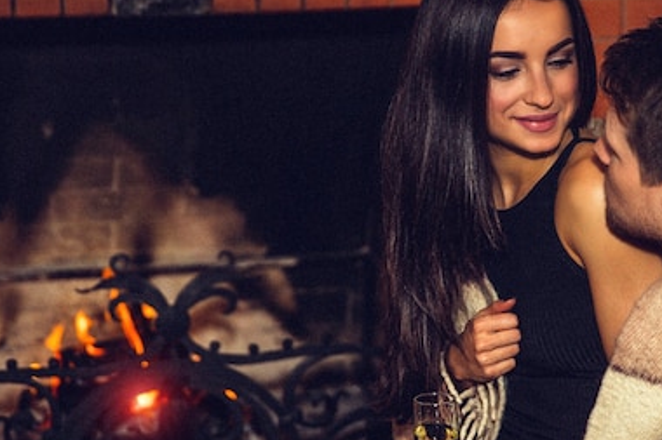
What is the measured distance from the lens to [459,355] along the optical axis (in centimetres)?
249

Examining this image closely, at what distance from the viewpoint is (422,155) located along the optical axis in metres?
2.52

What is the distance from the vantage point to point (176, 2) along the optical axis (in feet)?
9.98

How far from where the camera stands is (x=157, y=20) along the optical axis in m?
3.42

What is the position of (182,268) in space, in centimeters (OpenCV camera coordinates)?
(-42, 14, 368)

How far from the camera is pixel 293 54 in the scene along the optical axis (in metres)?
3.55

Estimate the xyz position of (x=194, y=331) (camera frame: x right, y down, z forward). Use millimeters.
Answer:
(-389, 318, 3735)

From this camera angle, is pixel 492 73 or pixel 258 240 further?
pixel 258 240

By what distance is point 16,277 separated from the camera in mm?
3609

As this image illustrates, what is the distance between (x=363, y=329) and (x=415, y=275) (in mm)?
1244

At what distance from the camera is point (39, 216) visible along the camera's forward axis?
11.7 ft

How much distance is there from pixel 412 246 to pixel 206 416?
1228mm

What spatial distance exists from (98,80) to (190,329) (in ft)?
2.46

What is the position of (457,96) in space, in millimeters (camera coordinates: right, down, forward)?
(238, -233, 2450)

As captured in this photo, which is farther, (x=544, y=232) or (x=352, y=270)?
(x=352, y=270)

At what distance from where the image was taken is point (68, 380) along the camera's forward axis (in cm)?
366

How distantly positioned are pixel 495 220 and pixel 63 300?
1613mm

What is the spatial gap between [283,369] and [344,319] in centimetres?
23

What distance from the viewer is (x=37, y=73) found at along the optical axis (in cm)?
345

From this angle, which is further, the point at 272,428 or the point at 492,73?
the point at 272,428

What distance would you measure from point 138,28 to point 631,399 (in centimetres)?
200
